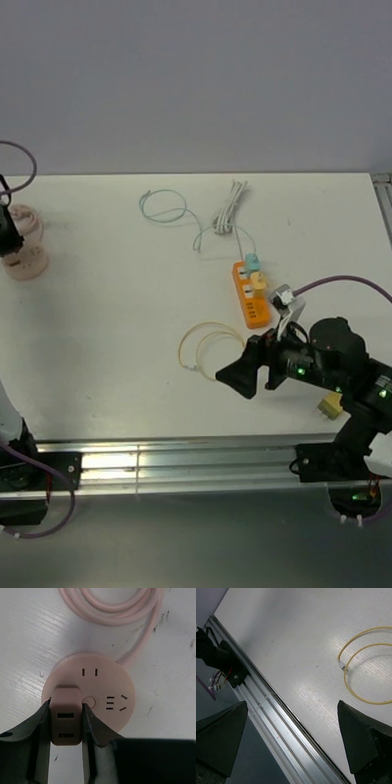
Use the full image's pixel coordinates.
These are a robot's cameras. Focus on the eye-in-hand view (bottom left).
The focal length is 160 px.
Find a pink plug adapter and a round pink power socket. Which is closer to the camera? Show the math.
Pink plug adapter: pixel (65, 720), depth ≈ 12.1 cm
Round pink power socket: pixel (104, 695), depth ≈ 15.5 cm
Comparison: 12.1 < 15.5
Closer to the camera: pink plug adapter
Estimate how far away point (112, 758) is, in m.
0.04
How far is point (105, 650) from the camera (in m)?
0.17
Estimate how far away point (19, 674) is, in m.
0.18
